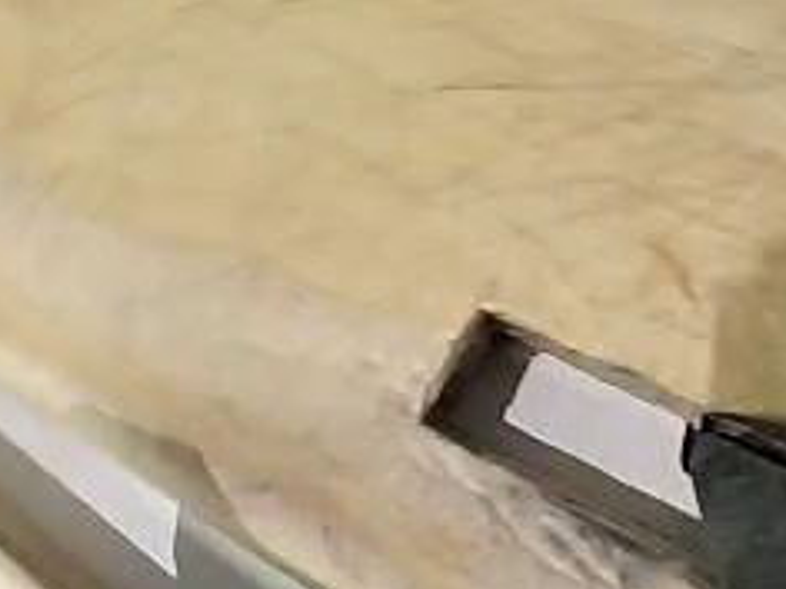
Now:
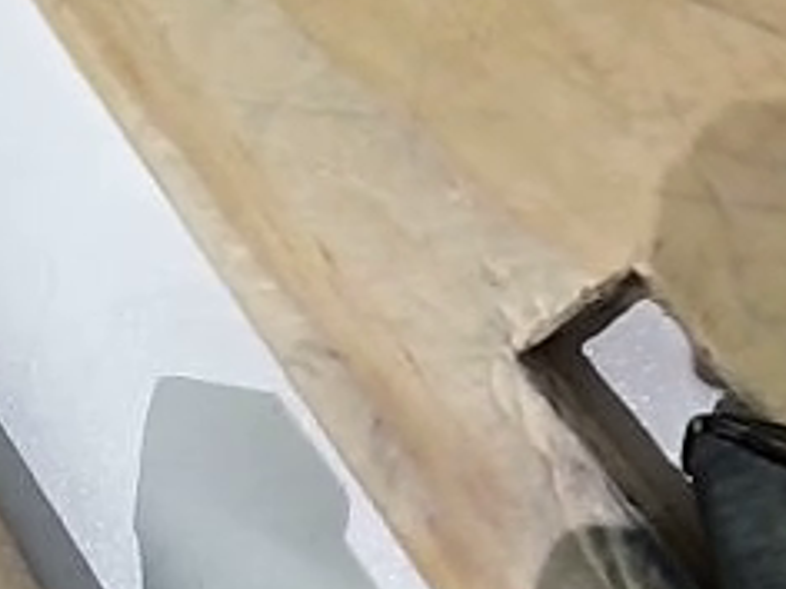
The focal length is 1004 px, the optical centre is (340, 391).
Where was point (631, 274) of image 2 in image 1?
moved
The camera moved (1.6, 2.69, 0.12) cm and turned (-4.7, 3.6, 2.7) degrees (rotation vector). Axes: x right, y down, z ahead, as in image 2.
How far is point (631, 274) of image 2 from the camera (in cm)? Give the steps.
Match in image 1: it moved, so can't triangulate
Depth by eye ≈ 9.6 cm
